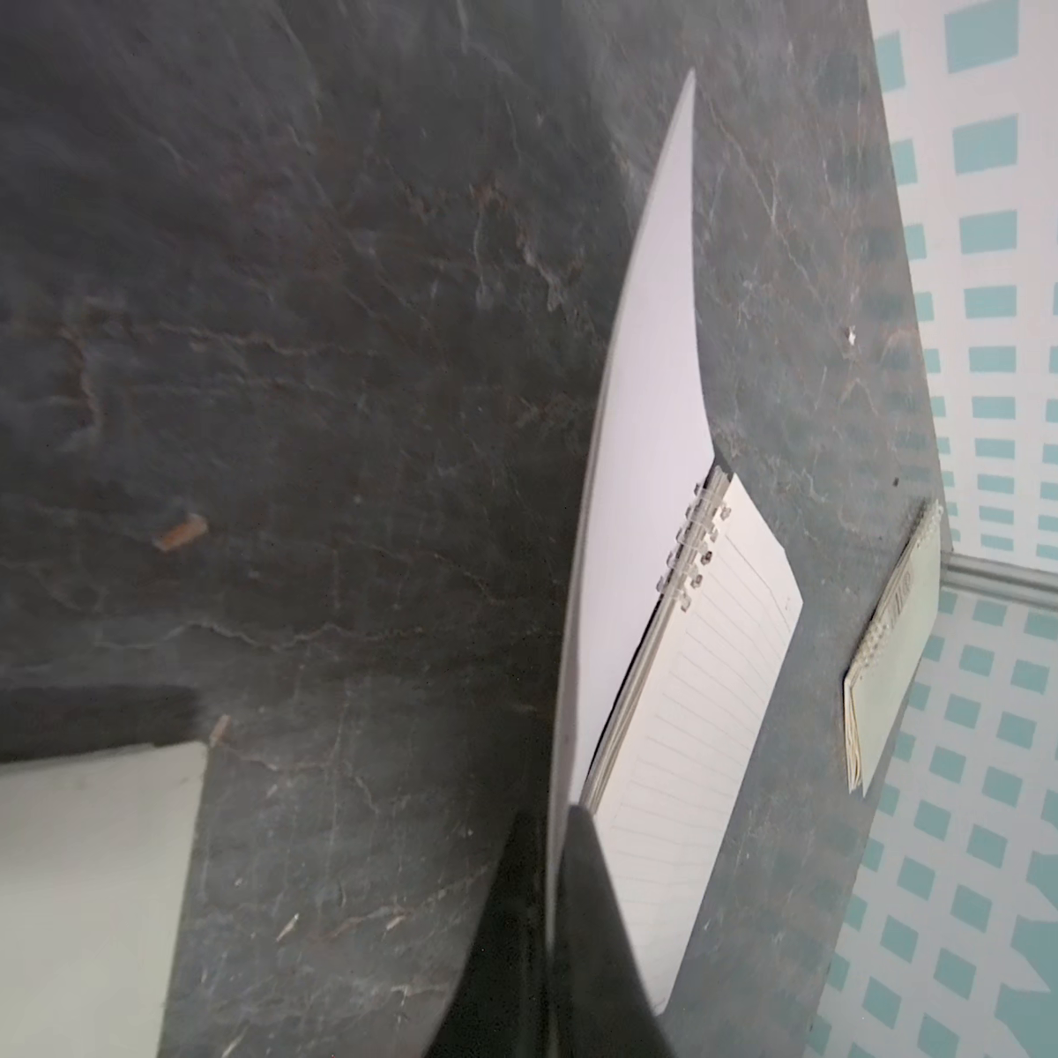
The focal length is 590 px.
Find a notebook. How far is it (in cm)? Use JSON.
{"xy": [894, 641], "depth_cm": 50.0}
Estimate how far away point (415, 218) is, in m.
0.132
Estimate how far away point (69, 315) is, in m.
0.093
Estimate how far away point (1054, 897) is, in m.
0.577
